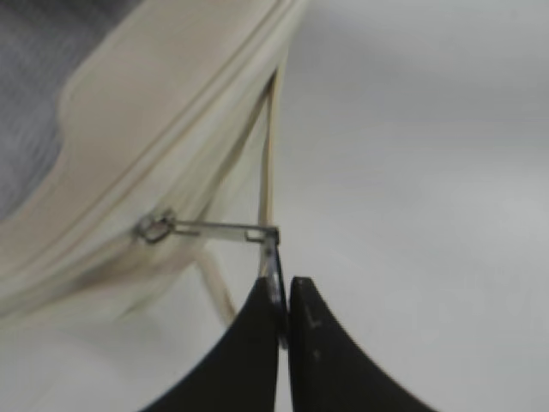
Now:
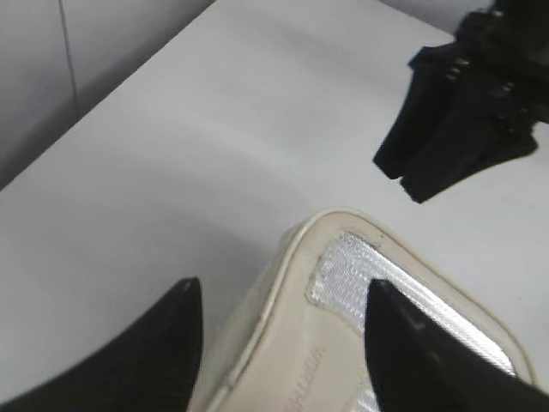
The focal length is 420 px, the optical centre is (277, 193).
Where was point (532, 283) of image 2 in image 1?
out of view
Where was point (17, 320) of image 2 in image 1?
out of view
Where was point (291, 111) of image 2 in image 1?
out of view
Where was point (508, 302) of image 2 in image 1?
[521, 21]
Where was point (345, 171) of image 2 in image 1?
out of view
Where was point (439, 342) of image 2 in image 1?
on the gripper
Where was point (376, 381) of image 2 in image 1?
on the gripper
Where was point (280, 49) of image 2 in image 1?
out of view
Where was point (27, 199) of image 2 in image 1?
out of view
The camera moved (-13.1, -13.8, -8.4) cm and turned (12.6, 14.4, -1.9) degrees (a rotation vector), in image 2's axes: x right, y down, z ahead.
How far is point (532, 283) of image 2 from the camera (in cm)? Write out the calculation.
Same point in image 1: out of view, so can't triangulate
Estimated depth ≈ 41.4 cm
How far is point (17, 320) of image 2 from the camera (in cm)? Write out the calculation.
Same point in image 1: out of view, so can't triangulate
Estimated depth ≈ 26.5 cm
